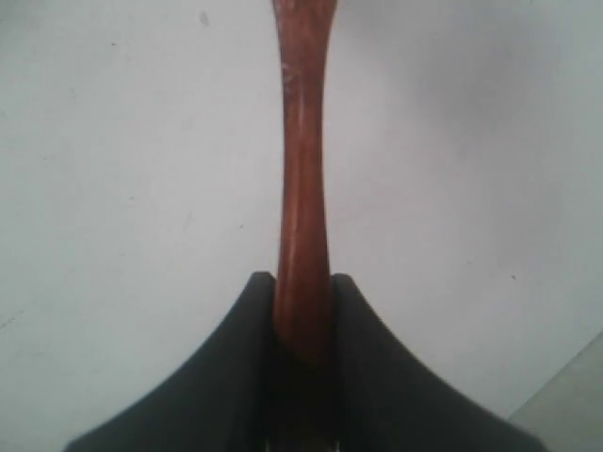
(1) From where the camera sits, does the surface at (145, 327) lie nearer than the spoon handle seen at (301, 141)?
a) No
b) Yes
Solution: a
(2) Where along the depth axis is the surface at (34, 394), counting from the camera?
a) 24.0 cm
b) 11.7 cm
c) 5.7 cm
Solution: a
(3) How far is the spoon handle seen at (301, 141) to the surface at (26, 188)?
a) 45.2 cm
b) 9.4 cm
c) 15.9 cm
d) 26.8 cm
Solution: c
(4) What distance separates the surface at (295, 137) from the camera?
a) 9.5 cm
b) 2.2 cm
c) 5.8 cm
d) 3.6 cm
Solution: a
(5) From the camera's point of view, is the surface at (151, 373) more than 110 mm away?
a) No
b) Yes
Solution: b
